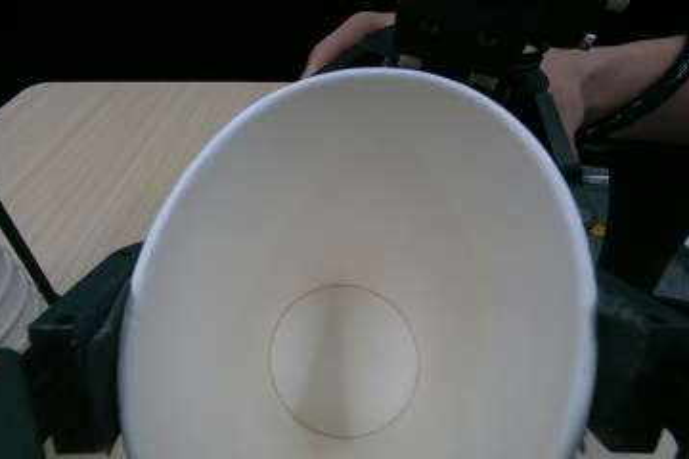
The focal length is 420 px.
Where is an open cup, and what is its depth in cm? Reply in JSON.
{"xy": [355, 278], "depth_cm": 12.9}
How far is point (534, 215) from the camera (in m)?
0.073
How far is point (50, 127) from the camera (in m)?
0.459
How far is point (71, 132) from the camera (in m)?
0.448
